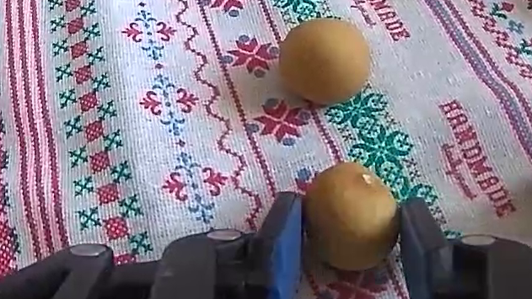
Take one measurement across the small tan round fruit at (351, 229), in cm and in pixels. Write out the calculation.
Real span ≈ 2.8 cm
Endpoints: (346, 161), (354, 271)
Span in the image = √((354 - 346)² + (271 - 161)²) = 110 px
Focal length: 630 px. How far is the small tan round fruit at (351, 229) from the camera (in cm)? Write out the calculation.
Depth = focal length × real span / span in the image = 630 × 2.8 / 110 = 16.0 cm
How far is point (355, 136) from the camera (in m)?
0.188
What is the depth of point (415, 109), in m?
0.194
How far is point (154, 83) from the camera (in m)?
0.192
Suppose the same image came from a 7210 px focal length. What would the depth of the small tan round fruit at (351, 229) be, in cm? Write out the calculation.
Depth = focal length × real span / span in the image = 7210 × 2.8 / 110 = 183.5 cm
